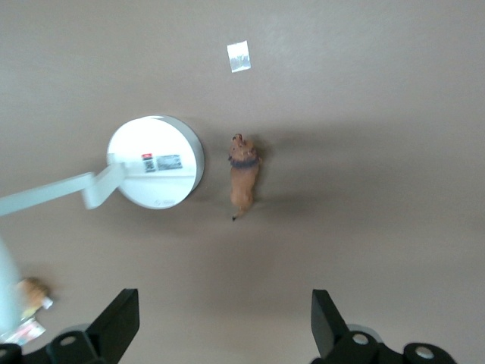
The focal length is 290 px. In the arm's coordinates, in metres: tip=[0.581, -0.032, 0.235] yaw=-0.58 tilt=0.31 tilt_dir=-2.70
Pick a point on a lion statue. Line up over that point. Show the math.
Lion statue: at (242, 177)
Spot straight below the gripper: (265, 171)
Gap right in the picture: about -0.020 m
Gap up in the picture: about 0.009 m (measured in the arm's xy plane; from this camera angle, the point appears below the landing spot)
Picture right, in the arm's axes = (cos(yaw), sin(yaw)) = (cos(-0.58), sin(-0.58)) = (0.836, -0.548)
Picture up, in the arm's axes = (-sin(yaw), cos(yaw)) = (0.548, 0.836)
Move = gap right * picture right + gap up * picture up = -0.020 * (0.836, -0.548) + 0.009 * (0.548, 0.836) = (-0.012, 0.018) m
New position = tip + move = (0.581, -0.032) + (-0.012, 0.018) = (0.569, -0.014) m
Length of the move = sqrt((-0.012)^2 + 0.018^2) = 0.022 m
Lined up before the move (within 0.02 m)? 0.022 >= 0.02, so no
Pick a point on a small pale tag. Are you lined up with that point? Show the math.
Small pale tag: at (239, 55)
Spot straight below the gripper: (265, 171)
Gap right in the picture: about -0.030 m
Gap up in the picture: about 0.139 m
Picture right, in the arm's axes = (cos(yaw), sin(yaw)) = (cos(-0.58), sin(-0.58)) = (0.836, -0.548)
Picture up, in the arm's axes = (-sin(yaw), cos(yaw)) = (0.548, 0.836)
Move = gap right * picture right + gap up * picture up = -0.030 * (0.836, -0.548) + 0.139 * (0.548, 0.836) = (0.051, 0.133) m
New position = tip + move = (0.581, -0.032) + (0.051, 0.133) = (0.632, 0.101) m
Length of the move = sqrt(0.051^2 + 0.133^2) = 0.142 m
Lined up (within 0.02 m)? 0.142 >= 0.02, so no
